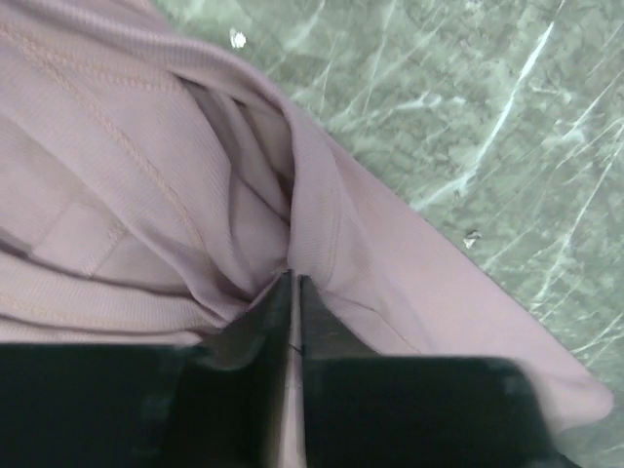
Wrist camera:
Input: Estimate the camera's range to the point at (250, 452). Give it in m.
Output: 0.066 meters.
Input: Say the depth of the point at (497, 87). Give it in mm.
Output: 209 millimeters.
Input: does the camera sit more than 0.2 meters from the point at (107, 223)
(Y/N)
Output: N.
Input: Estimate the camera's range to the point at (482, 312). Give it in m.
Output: 0.264 meters.
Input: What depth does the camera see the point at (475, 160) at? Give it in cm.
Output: 22.1 centimeters.
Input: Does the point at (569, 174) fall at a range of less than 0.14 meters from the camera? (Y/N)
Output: N.
